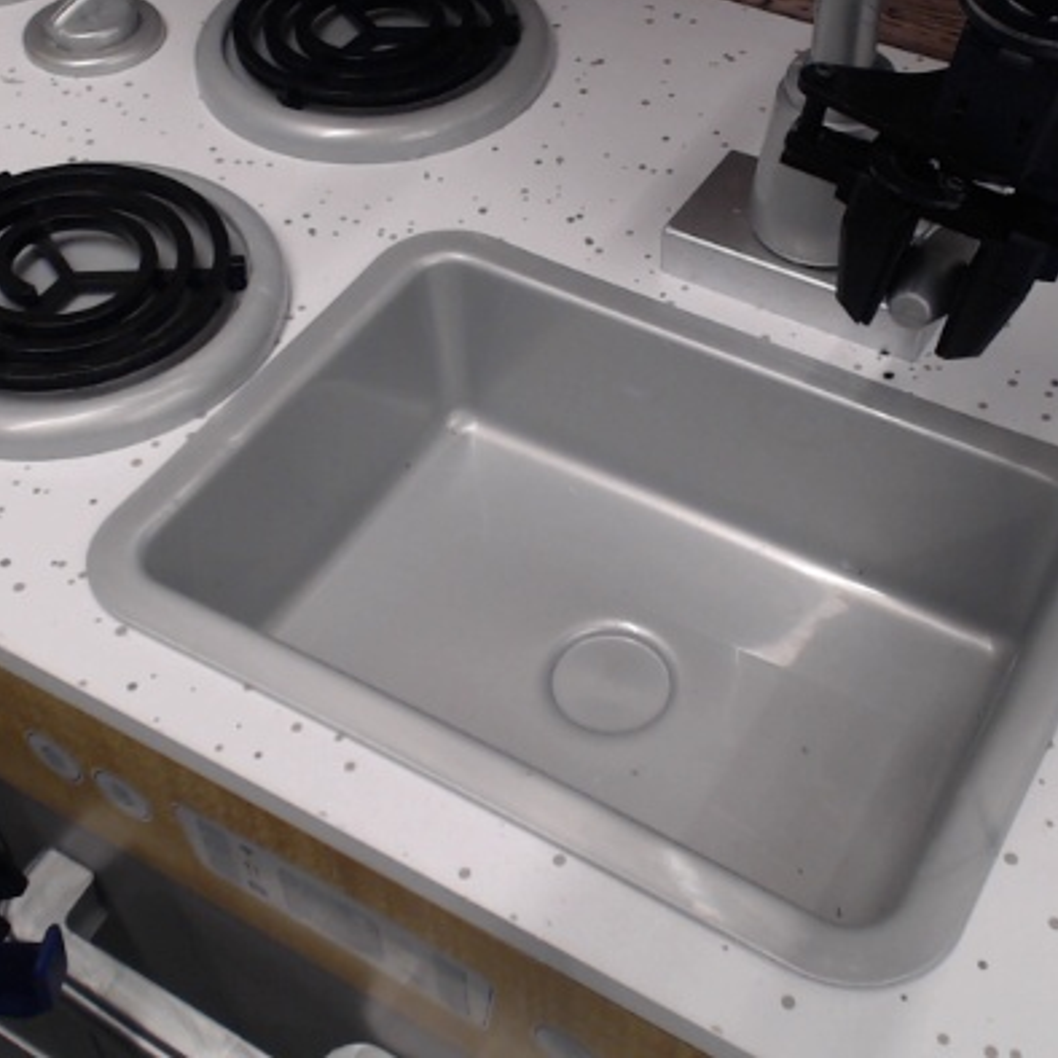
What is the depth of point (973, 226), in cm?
43.6
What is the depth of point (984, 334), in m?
0.449
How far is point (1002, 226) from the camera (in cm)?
43.2
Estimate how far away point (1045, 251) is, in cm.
42.1
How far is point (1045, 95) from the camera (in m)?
0.393
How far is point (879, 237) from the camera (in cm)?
44.0
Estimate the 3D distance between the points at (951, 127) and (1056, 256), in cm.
4.9
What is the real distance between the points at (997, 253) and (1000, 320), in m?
0.023
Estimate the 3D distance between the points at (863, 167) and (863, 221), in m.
0.015
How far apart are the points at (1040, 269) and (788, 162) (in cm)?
7.4
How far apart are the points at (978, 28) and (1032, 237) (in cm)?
6.4
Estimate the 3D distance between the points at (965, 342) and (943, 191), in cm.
4.5
